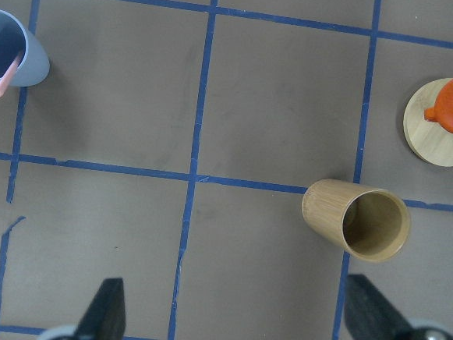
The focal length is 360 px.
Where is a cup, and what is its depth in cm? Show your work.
Position in the image: (363, 218)
Edge pixels: (312, 185), (403, 244)
Apparent span = √((403 − 312)² + (244 − 185)²) = 108 px
Real span ≈ 14.0 cm
Depth = focal length × real span / apparent span = 360 × 14.0 / 108 = 46.7 cm
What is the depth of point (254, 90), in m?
0.52
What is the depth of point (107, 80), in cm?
50.4
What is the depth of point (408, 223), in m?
0.40
